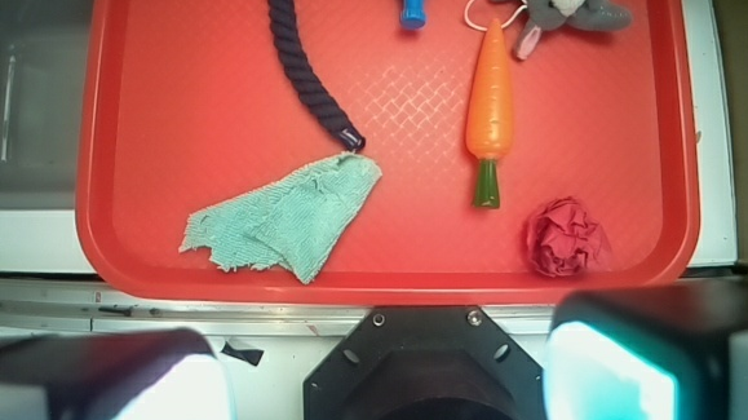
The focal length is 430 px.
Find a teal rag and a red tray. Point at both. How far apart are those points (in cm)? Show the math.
Teal rag: at (286, 221), depth ≈ 26.3 cm
Red tray: at (91, 126), depth ≈ 26.6 cm
Difference across the image ≈ 14.4 cm
Depth difference = 26.6 − 26.3 = 0.3 cm
Straight-line distance = √(difference across the image² + depth difference²) = √(14.4² + 0.3²) = 14.4 cm
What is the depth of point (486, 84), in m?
0.273
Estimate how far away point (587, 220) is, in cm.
27.0
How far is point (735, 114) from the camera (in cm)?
29.1
